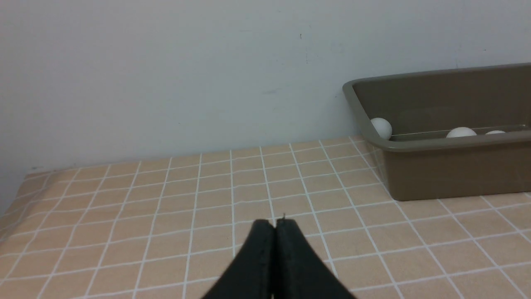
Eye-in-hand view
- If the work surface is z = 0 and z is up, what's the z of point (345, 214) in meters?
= 0.00
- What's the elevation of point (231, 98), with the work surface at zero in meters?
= 0.08
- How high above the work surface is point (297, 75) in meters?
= 0.10
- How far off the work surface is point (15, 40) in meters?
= 0.19
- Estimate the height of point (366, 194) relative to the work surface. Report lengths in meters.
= 0.00
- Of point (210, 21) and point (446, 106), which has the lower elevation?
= point (446, 106)
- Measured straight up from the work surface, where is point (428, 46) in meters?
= 0.12
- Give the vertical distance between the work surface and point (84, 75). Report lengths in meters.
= 0.14
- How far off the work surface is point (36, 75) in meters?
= 0.14
